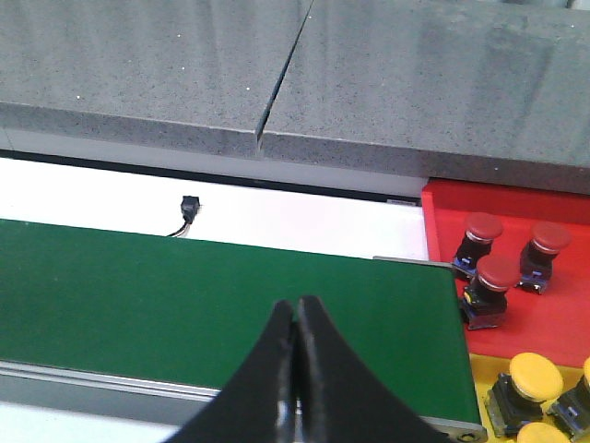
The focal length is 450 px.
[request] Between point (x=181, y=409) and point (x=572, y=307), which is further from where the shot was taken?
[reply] point (x=572, y=307)
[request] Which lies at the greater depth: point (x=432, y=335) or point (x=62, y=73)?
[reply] point (x=62, y=73)
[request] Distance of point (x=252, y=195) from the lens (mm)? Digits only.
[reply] 614
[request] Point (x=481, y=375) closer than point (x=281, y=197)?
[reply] yep
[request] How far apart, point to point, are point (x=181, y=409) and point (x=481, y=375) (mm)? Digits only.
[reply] 262
